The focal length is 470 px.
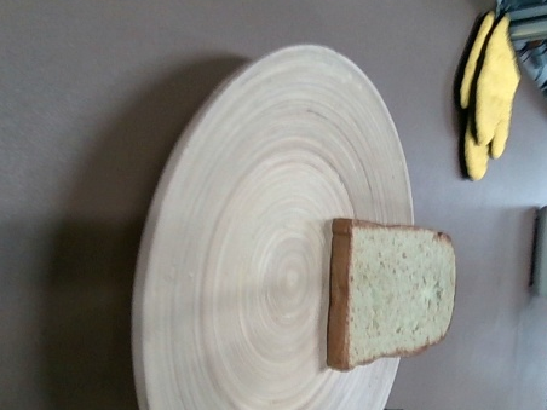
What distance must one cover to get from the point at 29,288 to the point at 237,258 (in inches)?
4.57

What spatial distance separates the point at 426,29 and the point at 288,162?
33.2cm

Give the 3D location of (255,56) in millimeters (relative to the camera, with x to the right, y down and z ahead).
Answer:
(-11, -95, 310)

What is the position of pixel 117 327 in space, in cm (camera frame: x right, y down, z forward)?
(-7.7, 6.1, 22.8)

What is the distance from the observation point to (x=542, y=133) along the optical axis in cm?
124.9

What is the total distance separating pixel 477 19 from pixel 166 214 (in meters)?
0.667

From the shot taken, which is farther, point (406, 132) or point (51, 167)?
point (406, 132)

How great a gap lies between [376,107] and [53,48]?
0.231 meters

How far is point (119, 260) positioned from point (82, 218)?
29 millimetres

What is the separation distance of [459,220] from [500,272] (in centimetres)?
34.0

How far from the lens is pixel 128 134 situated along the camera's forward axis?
232mm

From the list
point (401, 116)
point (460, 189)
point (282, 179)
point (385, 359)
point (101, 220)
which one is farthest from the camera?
point (460, 189)

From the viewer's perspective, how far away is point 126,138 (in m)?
0.231

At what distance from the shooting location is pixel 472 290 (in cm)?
75.4

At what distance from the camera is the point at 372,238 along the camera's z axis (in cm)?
36.5

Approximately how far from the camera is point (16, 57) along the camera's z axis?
188mm

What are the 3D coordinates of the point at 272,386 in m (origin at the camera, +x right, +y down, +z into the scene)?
(0.000, 0.122, 0.306)

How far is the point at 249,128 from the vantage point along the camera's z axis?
0.259m

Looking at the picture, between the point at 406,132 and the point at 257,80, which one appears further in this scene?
the point at 406,132

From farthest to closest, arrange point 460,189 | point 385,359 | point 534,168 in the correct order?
point 534,168 → point 460,189 → point 385,359

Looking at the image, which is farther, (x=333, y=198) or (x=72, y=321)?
(x=333, y=198)

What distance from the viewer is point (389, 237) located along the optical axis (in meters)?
0.378

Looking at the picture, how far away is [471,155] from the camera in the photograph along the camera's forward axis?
0.651 metres
